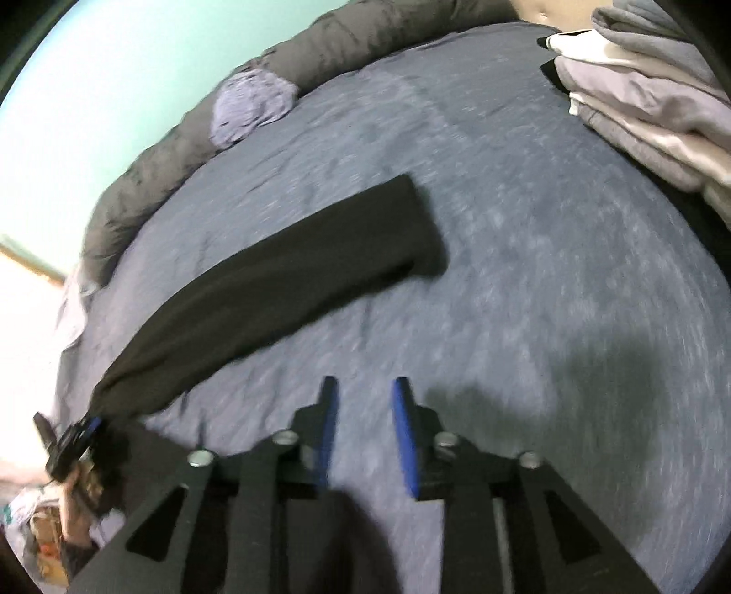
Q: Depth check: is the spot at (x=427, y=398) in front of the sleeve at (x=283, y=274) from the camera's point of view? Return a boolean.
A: true
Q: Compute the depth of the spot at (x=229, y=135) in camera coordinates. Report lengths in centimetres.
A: about 59.1 cm
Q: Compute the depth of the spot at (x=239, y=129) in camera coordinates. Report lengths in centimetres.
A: about 58.1 cm
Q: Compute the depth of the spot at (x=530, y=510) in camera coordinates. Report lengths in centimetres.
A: about 4.7 cm
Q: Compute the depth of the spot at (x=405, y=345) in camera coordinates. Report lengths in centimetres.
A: about 20.3 cm
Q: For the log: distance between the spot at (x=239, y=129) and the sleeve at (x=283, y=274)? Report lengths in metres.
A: about 0.617 m
